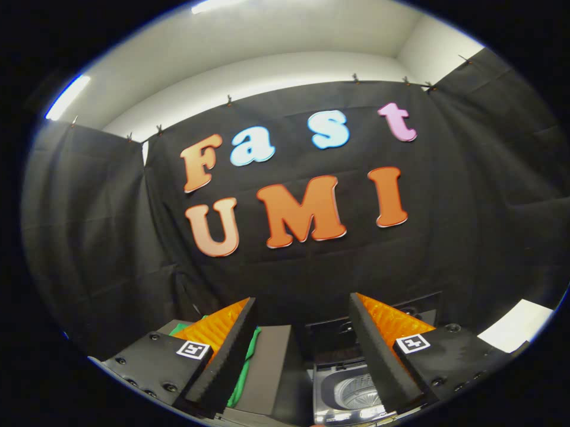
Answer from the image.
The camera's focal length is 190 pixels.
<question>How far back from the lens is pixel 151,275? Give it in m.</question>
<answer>Around 0.848 m</answer>
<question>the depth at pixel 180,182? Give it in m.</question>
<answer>Around 1.046 m</answer>
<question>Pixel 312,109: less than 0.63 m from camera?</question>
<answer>No</answer>
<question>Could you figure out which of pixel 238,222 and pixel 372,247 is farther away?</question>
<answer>Pixel 238,222</answer>
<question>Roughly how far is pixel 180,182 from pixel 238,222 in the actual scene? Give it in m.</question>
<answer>Around 0.492 m</answer>
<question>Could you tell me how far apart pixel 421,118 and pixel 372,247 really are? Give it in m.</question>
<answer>Around 0.924 m</answer>
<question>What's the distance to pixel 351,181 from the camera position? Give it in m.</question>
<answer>Around 0.858 m</answer>
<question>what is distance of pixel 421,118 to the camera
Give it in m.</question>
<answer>Around 0.797 m</answer>
